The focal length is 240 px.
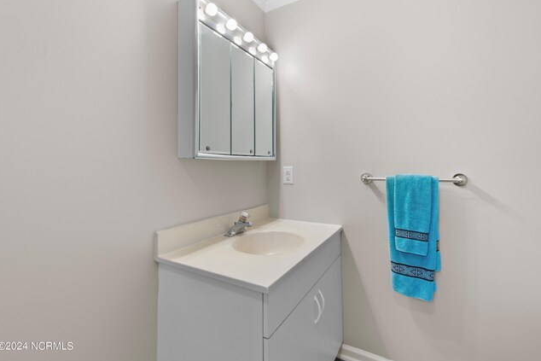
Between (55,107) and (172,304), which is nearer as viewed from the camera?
(55,107)

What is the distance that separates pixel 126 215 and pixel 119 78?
0.50 meters

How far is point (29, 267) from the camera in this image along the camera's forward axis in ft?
2.12

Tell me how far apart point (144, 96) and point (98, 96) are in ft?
0.55

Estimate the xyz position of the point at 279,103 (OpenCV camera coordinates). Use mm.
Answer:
(60, -517, 1584)

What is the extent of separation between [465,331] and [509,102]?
1063mm

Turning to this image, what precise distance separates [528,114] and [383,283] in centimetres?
100

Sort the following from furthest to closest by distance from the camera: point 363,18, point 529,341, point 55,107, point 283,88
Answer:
point 283,88
point 363,18
point 529,341
point 55,107

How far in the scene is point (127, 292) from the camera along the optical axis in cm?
87

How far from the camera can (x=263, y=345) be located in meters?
0.71

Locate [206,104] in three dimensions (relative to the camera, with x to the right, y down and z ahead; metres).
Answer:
(-0.29, -0.34, 1.05)

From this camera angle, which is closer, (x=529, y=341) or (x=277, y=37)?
(x=529, y=341)

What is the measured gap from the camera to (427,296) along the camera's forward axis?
112 centimetres

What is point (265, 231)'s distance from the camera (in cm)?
134

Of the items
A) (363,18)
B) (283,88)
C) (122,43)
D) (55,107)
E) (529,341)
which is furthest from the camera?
(283,88)

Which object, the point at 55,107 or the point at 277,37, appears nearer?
the point at 55,107

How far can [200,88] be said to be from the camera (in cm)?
102

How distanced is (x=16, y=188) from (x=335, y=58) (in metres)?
1.51

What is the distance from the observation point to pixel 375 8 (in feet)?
4.20

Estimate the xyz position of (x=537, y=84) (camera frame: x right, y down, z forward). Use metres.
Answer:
(1.10, -0.40, 0.98)

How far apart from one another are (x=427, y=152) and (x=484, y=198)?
0.31m

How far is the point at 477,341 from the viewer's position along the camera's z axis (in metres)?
1.10

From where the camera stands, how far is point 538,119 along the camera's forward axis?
0.98 metres
